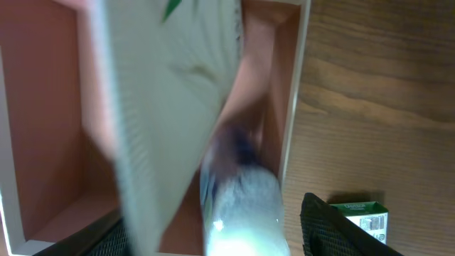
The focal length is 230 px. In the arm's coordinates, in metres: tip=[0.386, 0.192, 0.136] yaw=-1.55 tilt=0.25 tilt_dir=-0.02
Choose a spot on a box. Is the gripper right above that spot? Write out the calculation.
Box: at (367, 213)
Going straight down, the gripper lands at: (224, 138)
Offset right in the picture ≈ 0.145 m
Offset up in the picture ≈ -0.076 m
Picture right, in the arm's axes = (cos(yaw), sin(yaw)) = (cos(-1.55), sin(-1.55)) = (0.021, -1.000)
Picture up, in the arm's axes = (-sin(yaw), cos(yaw)) = (1.000, 0.021)
Move = offset right × picture right + offset up × picture up = 0.145 × (0.021, -1.000) + (-0.076) × (1.000, 0.021) = (-0.073, -0.147) m
Goal = tip + move = (0.386, 0.192) + (-0.073, -0.147) = (0.313, 0.045) m
Length of the move = √((-0.073)² + (-0.147)²) = 0.164 m
Lined up (within 0.02 m)? 0.164 ≥ 0.02, so no
